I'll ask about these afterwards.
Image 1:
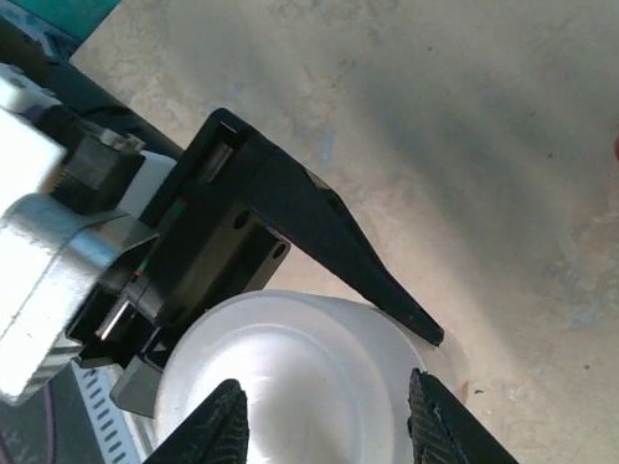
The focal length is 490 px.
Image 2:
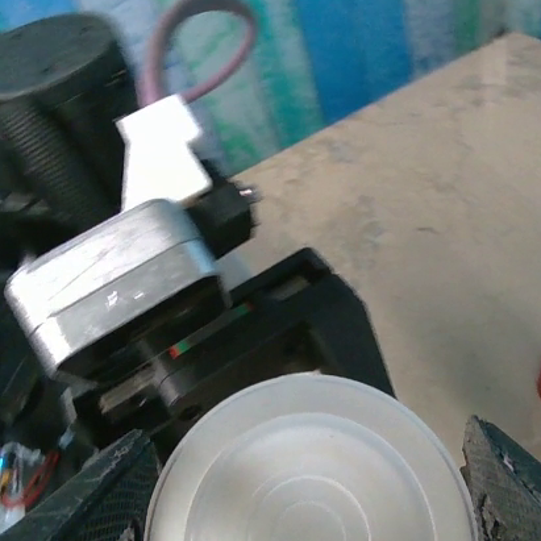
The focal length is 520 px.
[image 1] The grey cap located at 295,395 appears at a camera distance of 0.10m.
